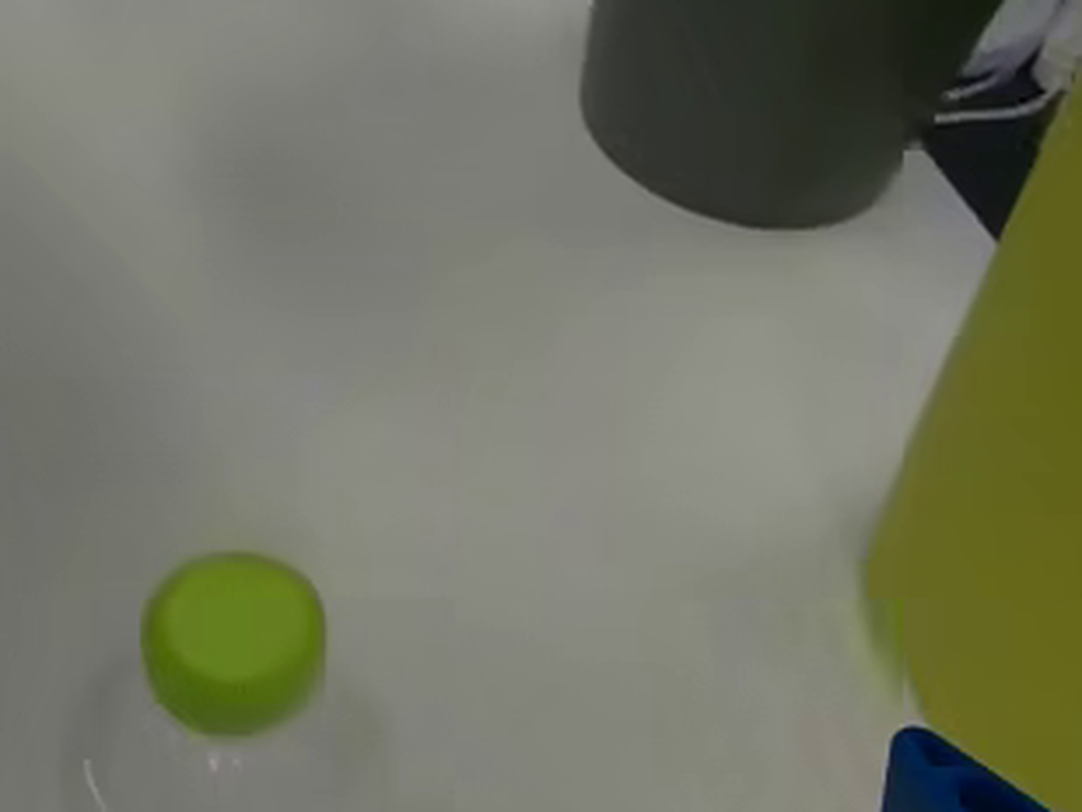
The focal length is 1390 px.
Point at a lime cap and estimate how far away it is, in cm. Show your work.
Location: (215, 642)
Edges: (141, 644), (323, 644)
Size in the image = 323 - 141 = 182 px
Actual size ~ 3.0 cm
Depth = focal length * actual size / size in the image = 1390 * 3.0 / 182 = 22.9 cm
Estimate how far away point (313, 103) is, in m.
0.655
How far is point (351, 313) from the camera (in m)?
0.566
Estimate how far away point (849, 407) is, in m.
0.556
